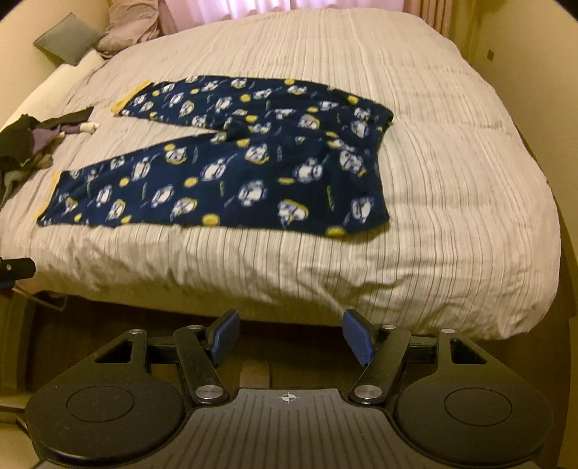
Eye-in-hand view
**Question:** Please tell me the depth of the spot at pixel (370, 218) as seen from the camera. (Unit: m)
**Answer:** 0.424 m.

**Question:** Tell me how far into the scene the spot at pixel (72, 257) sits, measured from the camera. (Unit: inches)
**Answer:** 20.7 in.

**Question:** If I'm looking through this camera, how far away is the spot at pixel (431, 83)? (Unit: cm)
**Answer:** 61.0 cm.

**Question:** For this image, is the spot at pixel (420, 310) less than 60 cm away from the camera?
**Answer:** Yep.

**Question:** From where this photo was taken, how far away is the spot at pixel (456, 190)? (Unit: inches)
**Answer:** 17.2 in.

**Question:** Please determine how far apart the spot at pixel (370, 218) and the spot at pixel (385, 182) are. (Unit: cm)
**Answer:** 9.7 cm.

